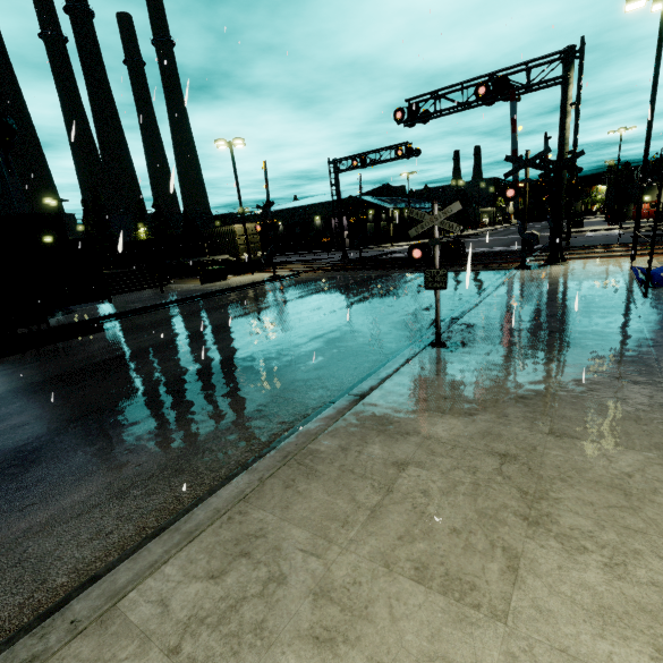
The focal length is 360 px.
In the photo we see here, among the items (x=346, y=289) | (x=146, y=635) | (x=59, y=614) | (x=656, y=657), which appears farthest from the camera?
(x=346, y=289)

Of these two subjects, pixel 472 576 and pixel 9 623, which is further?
pixel 9 623

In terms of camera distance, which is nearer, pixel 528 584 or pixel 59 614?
pixel 528 584

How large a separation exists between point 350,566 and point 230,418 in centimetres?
378

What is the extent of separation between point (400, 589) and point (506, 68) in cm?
2065

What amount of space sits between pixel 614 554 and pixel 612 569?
151 millimetres

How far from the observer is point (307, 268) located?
30.7 m

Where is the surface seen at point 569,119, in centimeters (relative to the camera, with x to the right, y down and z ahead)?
(1033, -917, 1578)

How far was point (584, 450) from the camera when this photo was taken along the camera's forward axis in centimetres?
380

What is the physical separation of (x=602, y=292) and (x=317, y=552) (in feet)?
38.2

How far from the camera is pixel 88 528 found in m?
3.93

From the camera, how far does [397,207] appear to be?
57790 millimetres

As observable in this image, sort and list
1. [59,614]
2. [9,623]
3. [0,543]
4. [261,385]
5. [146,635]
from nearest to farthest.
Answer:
[146,635] < [59,614] < [9,623] < [0,543] < [261,385]

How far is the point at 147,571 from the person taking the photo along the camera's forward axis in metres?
2.94

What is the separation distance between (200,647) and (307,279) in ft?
76.9

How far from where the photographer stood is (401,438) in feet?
14.6

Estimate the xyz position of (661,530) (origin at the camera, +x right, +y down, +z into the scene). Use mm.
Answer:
(2604, 1574, 2747)

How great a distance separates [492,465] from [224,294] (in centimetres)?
2027

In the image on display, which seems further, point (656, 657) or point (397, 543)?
point (397, 543)

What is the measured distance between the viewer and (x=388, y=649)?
2.18 metres

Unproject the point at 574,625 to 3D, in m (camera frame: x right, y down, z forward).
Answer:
(1.53, 1.85, 2.18)

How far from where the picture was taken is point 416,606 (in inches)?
95.1

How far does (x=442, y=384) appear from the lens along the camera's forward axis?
5.79 metres
